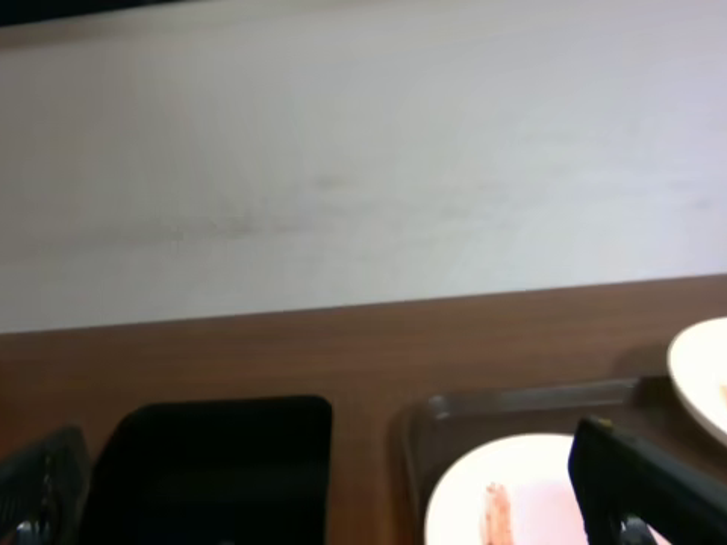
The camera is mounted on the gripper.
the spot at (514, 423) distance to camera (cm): 43.3
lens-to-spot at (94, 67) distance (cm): 53.4
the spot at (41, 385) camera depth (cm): 54.1
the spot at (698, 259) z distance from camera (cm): 64.3
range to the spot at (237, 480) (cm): 39.5
